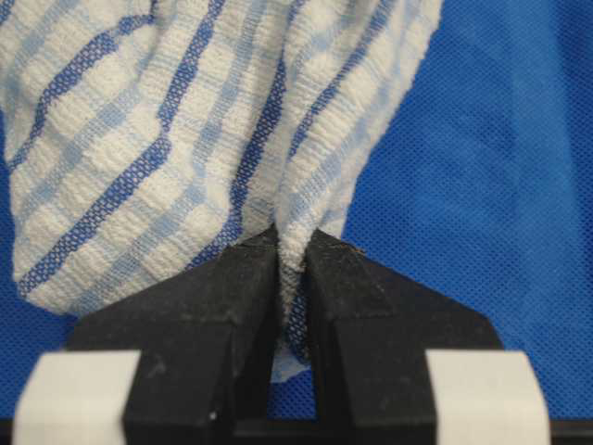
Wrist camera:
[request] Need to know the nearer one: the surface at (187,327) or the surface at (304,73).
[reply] surface at (187,327)
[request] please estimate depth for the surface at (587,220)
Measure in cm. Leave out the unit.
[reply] 18.0
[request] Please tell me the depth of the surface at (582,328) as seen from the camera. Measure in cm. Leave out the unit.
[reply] 17.3
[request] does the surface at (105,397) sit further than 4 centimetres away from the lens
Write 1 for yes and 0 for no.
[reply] 1
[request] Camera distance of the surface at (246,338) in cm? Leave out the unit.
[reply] 8.9
